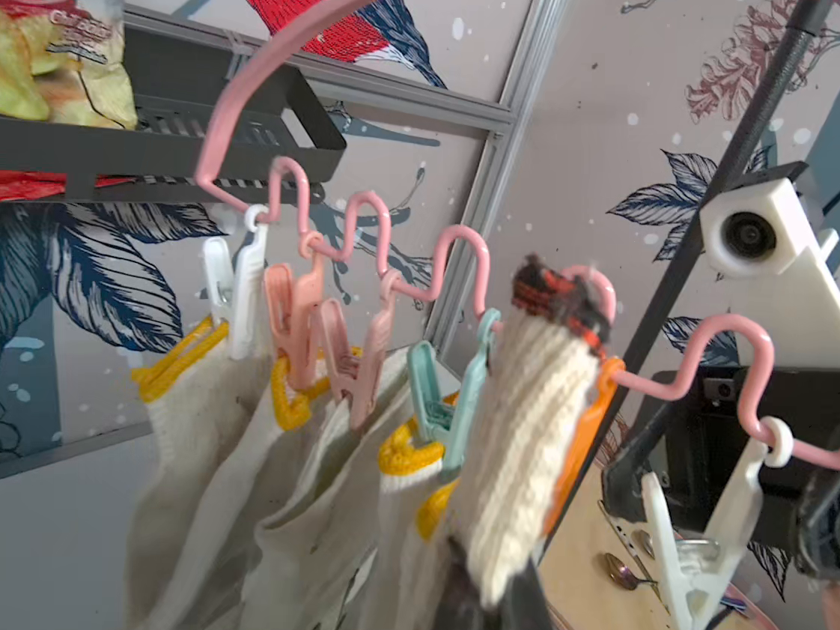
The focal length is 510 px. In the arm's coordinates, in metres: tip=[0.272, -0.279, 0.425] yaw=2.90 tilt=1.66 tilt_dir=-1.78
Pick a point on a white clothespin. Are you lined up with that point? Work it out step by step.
White clothespin: pixel (697, 562)
Spot straight below the gripper: (482, 562)
Gap right in the image ≈ 0.107 m
Gap up in the image ≈ 0.074 m
Image right, in the arm's axes = (cos(yaw), sin(yaw)) = (cos(2.90), sin(2.90)) = (-0.971, 0.239)
Image up, in the arm's axes = (-sin(yaw), cos(yaw)) = (-0.239, -0.971)
Move = gap right * image right + gap up * image up = 0.107 * (-0.971, 0.239) + 0.074 * (-0.239, -0.971) = (-0.122, -0.046) m
Target = tip + move = (0.272, -0.279) + (-0.122, -0.046) = (0.150, -0.325) m
Distance to move = sqrt((-0.122)^2 + (-0.046)^2) = 0.130 m
Lined up (within 0.02 m)? 0.130 >= 0.02, so no
